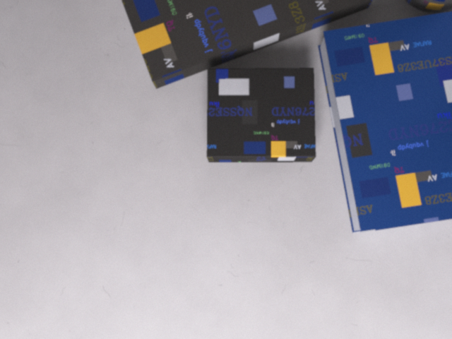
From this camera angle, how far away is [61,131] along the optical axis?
45.8cm

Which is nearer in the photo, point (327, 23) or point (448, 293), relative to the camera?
point (448, 293)

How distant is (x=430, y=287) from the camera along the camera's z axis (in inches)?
16.87

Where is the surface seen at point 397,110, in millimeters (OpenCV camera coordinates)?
(140, -48, 419)

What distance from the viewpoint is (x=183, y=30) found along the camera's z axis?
1.459 ft

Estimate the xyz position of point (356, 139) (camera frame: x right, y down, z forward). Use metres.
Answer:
(0.106, -0.024, 0.417)

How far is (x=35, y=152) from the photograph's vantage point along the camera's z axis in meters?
0.456

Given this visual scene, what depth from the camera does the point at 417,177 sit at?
411mm

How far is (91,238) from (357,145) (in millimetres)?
239

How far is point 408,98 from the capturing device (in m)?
0.420

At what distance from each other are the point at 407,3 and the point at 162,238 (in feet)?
1.001

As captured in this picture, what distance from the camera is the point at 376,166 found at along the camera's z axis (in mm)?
413

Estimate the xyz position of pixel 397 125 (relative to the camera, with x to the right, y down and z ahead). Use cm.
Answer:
(14.0, -3.6, 41.7)

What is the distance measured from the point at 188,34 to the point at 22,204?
0.681 ft

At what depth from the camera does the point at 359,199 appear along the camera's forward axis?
0.410 metres

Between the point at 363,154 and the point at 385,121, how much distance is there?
0.033 metres

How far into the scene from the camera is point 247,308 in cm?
43.1

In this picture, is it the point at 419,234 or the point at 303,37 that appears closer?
the point at 419,234

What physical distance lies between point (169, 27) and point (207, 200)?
15.5 centimetres

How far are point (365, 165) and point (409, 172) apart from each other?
0.116 ft
